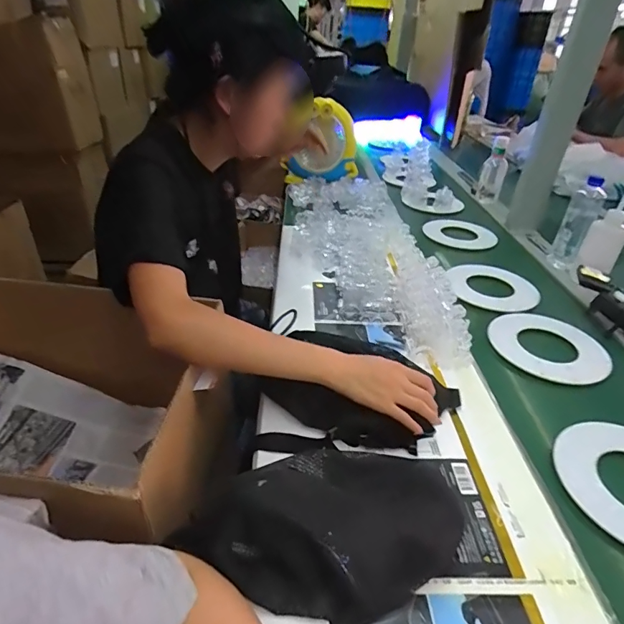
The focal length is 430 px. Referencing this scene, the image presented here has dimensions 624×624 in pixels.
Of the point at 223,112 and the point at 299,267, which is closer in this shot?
the point at 223,112

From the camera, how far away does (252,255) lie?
1.696 m

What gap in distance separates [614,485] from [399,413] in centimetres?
27.5

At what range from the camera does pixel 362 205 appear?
1226 mm

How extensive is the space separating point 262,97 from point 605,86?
6.502ft

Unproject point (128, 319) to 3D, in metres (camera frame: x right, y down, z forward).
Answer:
(-0.294, 0.012, 0.682)

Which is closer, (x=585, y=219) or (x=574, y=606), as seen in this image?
(x=574, y=606)

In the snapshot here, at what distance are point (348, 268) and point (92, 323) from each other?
454 mm

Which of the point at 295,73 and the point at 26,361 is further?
the point at 26,361

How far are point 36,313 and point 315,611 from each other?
639 millimetres

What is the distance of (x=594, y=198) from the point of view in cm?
95.0

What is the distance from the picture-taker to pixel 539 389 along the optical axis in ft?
2.266

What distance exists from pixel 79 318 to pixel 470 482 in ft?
2.111

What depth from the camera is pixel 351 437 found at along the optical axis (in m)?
0.555

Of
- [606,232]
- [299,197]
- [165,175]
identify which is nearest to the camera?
[165,175]

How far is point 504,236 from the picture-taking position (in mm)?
1184

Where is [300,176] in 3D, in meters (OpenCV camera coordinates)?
(-0.040, -0.463, 1.452)

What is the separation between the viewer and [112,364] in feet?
2.568

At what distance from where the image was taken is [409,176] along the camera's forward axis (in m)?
1.402

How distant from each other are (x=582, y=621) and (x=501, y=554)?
0.260ft

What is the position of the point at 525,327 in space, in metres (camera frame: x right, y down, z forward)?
(0.394, 0.028, 0.788)

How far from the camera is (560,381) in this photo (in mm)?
690

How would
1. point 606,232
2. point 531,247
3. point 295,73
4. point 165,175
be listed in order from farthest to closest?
1. point 531,247
2. point 606,232
3. point 165,175
4. point 295,73
